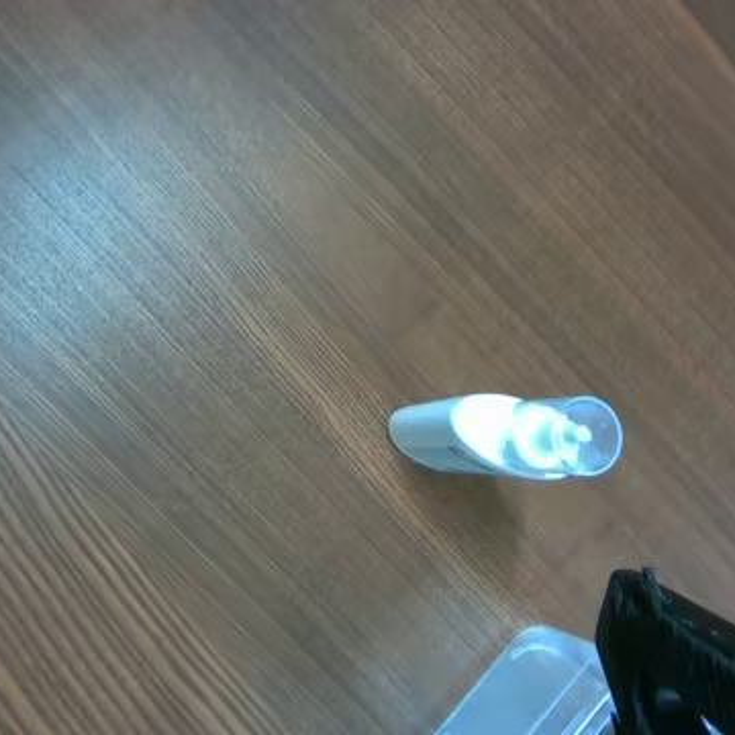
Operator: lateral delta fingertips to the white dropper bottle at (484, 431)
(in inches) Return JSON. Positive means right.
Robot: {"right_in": 3.3}
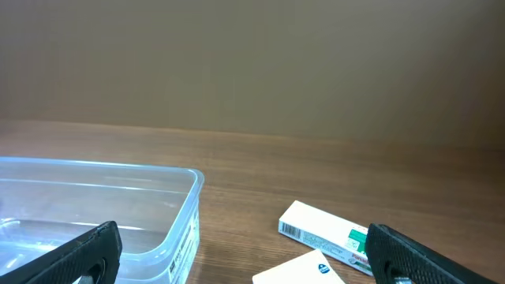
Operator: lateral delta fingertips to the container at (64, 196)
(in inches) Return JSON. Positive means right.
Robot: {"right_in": -9.6}
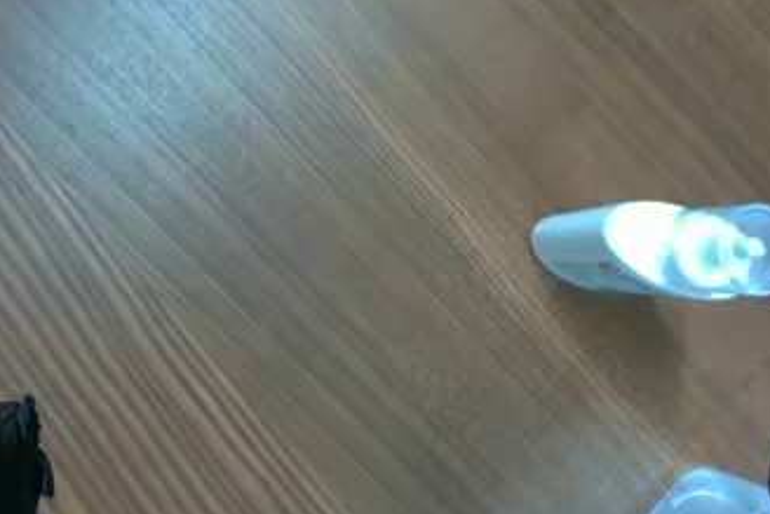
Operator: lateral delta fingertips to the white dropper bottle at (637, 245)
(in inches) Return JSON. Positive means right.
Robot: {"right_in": 3.3}
